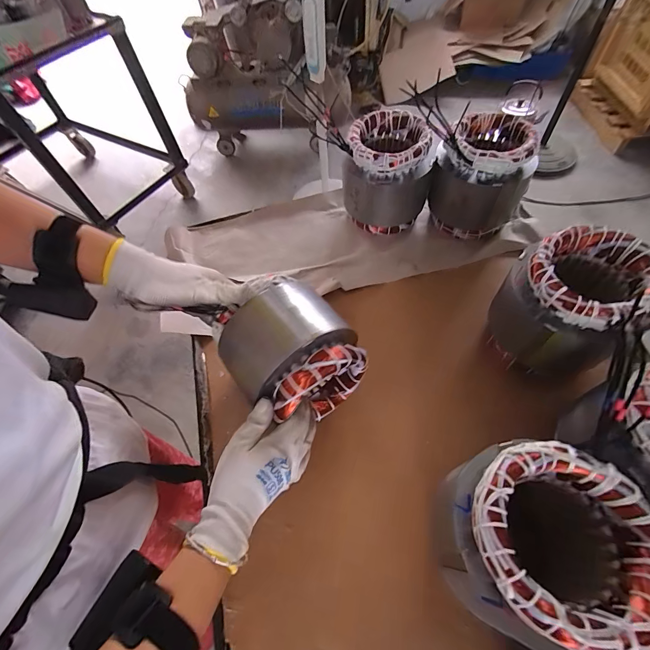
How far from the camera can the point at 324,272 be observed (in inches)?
23.54

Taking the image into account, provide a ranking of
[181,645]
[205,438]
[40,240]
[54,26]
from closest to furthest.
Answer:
[181,645] → [40,240] → [205,438] → [54,26]

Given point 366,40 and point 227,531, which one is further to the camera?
point 366,40

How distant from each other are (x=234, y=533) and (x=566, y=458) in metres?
0.289

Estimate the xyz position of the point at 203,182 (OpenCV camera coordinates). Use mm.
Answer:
(-809, -949, 2252)

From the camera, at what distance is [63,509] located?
0.266 m

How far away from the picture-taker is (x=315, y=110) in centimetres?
182.1

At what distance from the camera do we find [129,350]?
58.69 inches

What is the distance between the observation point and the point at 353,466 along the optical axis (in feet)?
1.464

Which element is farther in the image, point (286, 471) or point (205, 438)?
point (205, 438)

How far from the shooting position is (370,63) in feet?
7.398

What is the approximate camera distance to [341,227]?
667mm

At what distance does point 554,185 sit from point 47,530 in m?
2.550

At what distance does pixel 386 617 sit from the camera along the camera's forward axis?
363mm

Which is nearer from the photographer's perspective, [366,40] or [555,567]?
[555,567]

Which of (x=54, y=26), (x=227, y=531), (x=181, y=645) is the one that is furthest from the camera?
(x=54, y=26)

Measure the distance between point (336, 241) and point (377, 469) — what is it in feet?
1.340

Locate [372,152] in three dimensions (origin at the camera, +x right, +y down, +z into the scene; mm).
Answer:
(73, -263, 518)

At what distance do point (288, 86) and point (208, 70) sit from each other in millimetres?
442

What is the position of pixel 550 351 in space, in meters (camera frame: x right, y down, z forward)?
(0.271, 0.032, 0.408)

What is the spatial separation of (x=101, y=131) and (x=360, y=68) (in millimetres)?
1747

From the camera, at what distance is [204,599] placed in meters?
0.268

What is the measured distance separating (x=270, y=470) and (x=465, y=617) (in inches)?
10.29
